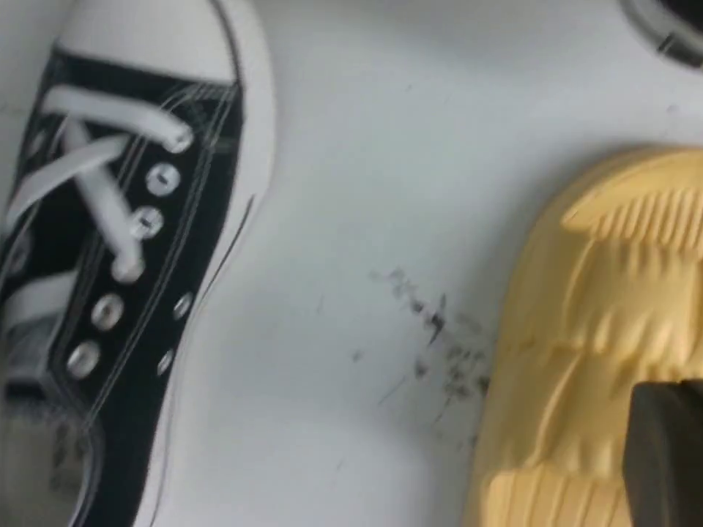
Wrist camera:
From this vantage point, how far off is the point at (186, 479)?
a: 55.1 centimeters
b: 28.9 centimeters
b: 28.9 centimeters
How far from the camera would you say the point at (285, 348) is?
a: 47.1 centimeters
b: 17.2 centimeters
c: 10.3 centimeters
d: 28.4 centimeters
d: 28.4 centimeters
I'd like the distance from the camera to the point at (247, 359).
a: 58.3 centimeters
b: 28.6 centimeters
b: 28.6 centimeters
Determine whether the point at (128, 246) is positioned farther from the camera than the point at (381, 305).
a: No
b: Yes
a: No
Camera distance of the point at (502, 264)?
a: 12.6 centimeters
b: 27.2 centimeters
c: 8.6 centimeters
d: 18.5 centimeters
b: 27.2 centimeters
The point at (480, 331) — depth?
a: 18.2 centimeters
b: 41.0 centimeters
c: 27.3 centimeters
c: 27.3 centimeters
